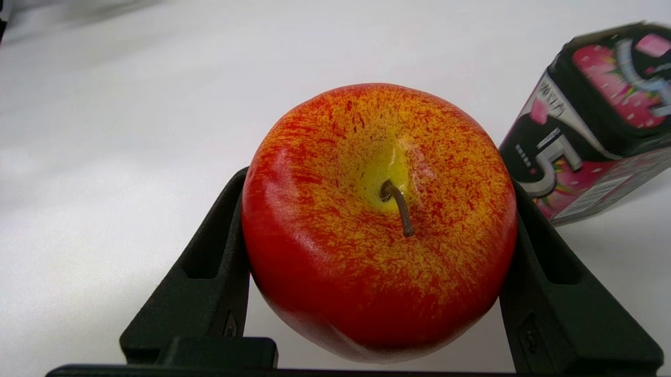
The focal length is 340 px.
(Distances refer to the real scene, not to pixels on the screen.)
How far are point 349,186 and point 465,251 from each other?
31 millimetres

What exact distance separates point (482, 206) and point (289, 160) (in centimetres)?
5.0

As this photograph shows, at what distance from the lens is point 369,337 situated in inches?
2.91

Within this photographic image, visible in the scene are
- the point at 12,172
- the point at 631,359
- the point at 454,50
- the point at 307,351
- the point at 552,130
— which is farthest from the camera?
the point at 454,50

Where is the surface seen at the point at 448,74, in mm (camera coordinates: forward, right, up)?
(237, 79, 82)

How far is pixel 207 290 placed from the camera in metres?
0.077

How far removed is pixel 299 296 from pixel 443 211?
40mm

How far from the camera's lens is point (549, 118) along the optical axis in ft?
0.393

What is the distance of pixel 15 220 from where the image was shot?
0.610 feet

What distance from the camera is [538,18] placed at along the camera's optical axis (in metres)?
0.267

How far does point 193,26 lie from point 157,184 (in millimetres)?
154

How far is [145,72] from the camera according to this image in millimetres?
249

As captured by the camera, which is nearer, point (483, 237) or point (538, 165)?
point (483, 237)

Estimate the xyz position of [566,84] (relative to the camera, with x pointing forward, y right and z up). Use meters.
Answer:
(0.111, 0.076, 0.035)

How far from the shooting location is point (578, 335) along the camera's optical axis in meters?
0.069

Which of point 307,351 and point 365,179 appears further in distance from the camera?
point 307,351

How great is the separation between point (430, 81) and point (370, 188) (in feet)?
0.570

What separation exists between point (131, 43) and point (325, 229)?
28.0 cm

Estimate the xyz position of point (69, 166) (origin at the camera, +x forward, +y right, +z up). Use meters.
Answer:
(0.205, -0.162, 0.015)

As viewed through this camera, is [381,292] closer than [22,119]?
Yes

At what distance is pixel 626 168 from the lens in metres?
0.110

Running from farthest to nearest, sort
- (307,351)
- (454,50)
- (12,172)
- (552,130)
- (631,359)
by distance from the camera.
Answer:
(454,50) > (12,172) > (307,351) > (552,130) > (631,359)

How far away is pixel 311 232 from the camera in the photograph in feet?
0.253
